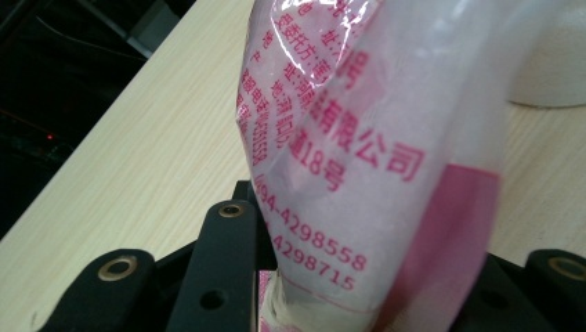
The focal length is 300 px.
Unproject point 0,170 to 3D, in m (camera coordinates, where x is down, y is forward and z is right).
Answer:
(0.017, 1.111, -1.090)

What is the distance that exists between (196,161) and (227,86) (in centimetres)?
8.0

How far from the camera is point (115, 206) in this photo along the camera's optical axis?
30.5cm

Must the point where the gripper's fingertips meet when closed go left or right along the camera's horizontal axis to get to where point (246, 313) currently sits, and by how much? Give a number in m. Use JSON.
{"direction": "left", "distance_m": 0.017}

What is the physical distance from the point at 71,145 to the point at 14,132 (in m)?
0.237

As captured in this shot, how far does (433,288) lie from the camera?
0.059 metres

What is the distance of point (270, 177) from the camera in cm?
7.6

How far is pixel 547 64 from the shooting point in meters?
0.116

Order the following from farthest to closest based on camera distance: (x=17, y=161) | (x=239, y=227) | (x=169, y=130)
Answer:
1. (x=17, y=161)
2. (x=169, y=130)
3. (x=239, y=227)

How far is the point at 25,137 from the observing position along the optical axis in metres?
1.528

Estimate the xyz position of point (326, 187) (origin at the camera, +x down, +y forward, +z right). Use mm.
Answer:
(4, 61, 7)

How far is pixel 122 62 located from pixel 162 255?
1.796m

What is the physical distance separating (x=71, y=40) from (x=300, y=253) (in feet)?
6.243

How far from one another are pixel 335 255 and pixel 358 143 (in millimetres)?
23

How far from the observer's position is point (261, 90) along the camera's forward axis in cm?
9.5

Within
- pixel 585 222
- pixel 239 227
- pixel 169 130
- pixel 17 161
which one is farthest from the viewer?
pixel 17 161

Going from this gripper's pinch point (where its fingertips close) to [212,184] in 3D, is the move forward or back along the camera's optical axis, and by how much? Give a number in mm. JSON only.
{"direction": "forward", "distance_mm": 124}

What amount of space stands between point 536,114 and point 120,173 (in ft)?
1.182

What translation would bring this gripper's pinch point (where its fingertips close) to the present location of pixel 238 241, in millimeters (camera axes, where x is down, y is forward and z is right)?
(10, -44, -22)

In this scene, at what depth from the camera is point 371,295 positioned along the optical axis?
2.40 inches

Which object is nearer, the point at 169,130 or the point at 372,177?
the point at 372,177

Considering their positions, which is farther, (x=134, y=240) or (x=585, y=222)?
(x=134, y=240)

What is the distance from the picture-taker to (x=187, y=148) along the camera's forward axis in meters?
0.279

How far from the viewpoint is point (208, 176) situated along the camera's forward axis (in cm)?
24.5

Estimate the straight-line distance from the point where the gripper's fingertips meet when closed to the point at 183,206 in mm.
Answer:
167

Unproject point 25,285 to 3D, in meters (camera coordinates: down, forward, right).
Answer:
(0.134, 0.335, -0.300)

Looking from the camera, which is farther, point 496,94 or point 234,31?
point 234,31
